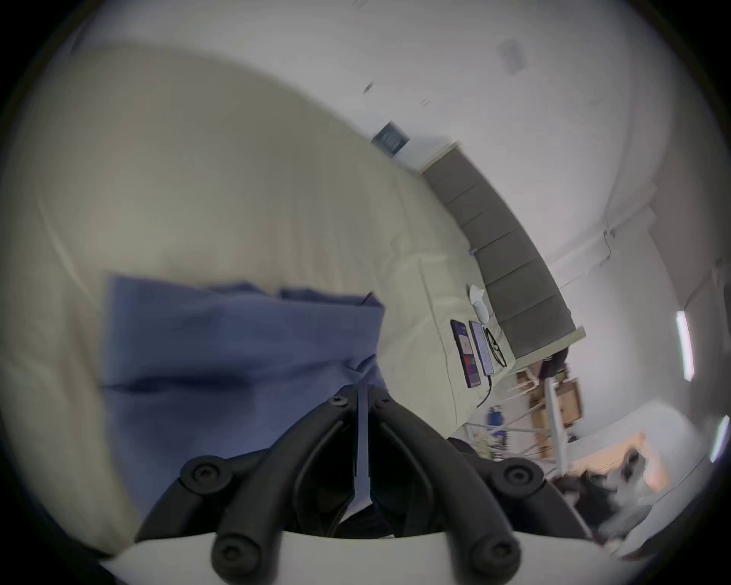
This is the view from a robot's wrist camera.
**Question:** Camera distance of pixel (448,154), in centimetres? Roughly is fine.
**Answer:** 102 centimetres.

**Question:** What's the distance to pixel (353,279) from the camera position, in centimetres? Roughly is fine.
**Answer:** 29 centimetres.

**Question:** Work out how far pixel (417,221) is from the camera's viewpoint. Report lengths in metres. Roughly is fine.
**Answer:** 0.61 metres.

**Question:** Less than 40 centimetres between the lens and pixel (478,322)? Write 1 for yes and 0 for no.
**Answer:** 0

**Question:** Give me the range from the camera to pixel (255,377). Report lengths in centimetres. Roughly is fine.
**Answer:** 14 centimetres.

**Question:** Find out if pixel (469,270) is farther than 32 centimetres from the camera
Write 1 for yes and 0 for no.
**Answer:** 1

